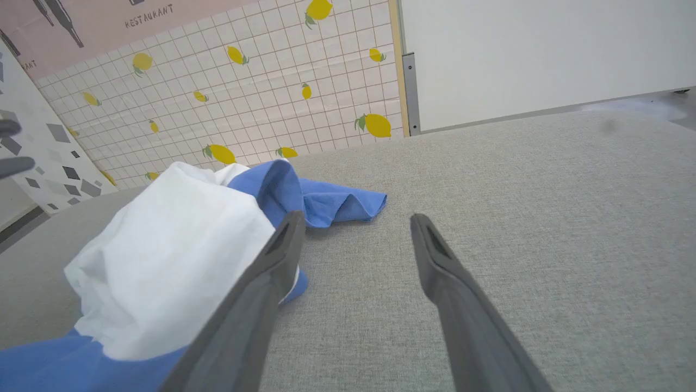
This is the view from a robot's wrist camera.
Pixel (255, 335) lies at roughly 2.6 inches from the camera.
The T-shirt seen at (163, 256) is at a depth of 6.3 inches.
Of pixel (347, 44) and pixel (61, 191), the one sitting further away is pixel (61, 191).
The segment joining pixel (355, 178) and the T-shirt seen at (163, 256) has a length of 8.2 inches.
